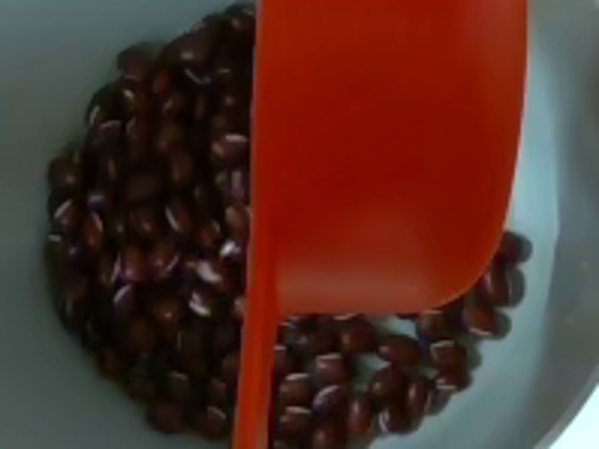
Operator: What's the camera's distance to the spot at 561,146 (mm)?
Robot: 176
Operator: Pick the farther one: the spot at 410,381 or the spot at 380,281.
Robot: spot at 410,381
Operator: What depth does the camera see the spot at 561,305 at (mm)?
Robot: 171
